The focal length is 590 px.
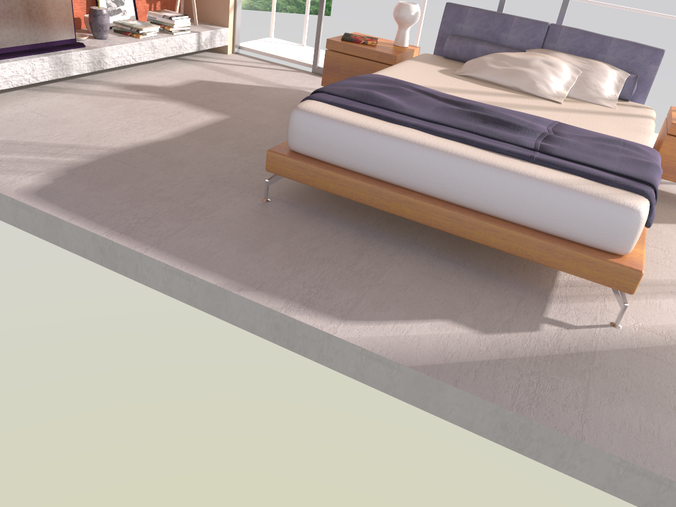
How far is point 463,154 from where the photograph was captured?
2.81 metres

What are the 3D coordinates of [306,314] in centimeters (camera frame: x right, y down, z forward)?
(-13, 26, 249)

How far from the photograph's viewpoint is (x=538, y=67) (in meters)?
4.11

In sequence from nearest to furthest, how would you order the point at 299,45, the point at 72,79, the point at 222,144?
the point at 222,144
the point at 72,79
the point at 299,45

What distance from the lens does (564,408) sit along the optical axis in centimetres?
220

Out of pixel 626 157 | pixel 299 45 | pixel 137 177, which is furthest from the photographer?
pixel 299 45

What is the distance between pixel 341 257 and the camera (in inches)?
116

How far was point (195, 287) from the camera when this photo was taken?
2.65 m

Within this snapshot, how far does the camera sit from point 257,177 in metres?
3.63

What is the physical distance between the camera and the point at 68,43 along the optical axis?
4537 millimetres

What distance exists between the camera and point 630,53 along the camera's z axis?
4303 millimetres

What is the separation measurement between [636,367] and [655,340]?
0.28m

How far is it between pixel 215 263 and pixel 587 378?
1.69 meters

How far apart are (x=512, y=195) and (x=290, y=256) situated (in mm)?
1097

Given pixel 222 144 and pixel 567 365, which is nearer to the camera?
pixel 567 365

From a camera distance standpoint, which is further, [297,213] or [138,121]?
[138,121]

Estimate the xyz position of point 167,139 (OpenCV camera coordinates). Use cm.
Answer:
(-115, -77, 396)

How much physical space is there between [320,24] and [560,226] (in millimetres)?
3934

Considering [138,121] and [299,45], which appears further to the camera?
[299,45]

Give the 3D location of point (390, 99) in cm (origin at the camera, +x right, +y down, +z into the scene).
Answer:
(29, -87, 329)

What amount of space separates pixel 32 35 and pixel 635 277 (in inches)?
167

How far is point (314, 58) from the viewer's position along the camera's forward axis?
5955 mm

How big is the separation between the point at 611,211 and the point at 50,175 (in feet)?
9.52
